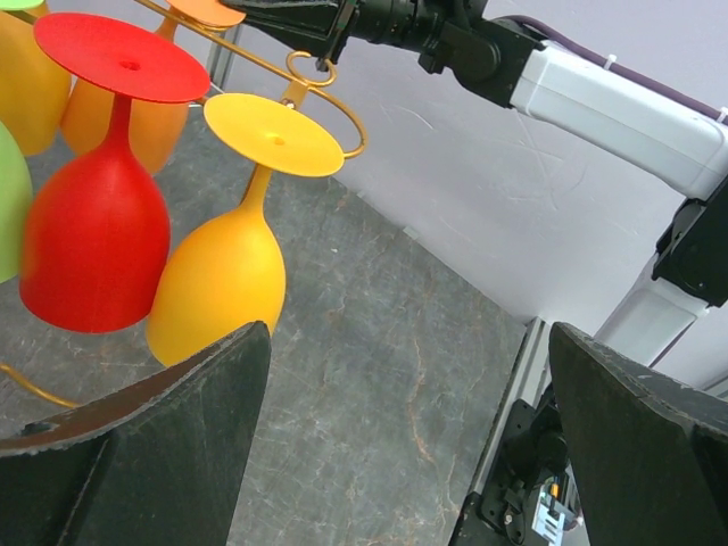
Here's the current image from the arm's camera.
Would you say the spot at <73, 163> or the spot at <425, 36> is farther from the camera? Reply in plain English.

Of the spot at <73, 163> and the spot at <425, 36>, the camera is farther from the spot at <425, 36>.

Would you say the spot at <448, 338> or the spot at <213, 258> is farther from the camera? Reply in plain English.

Of the spot at <448, 338> and the spot at <213, 258>, the camera is farther from the spot at <448, 338>.

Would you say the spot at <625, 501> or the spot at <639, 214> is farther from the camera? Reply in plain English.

Of the spot at <625, 501> and the spot at <639, 214>, the camera is farther from the spot at <639, 214>.

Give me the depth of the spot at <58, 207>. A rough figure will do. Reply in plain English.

Measured from the camera, the spot at <58, 207> is 30 centimeters away.

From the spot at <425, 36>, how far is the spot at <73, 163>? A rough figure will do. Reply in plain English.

The distance of the spot at <425, 36> from the spot at <73, 163> is about 28 centimeters.

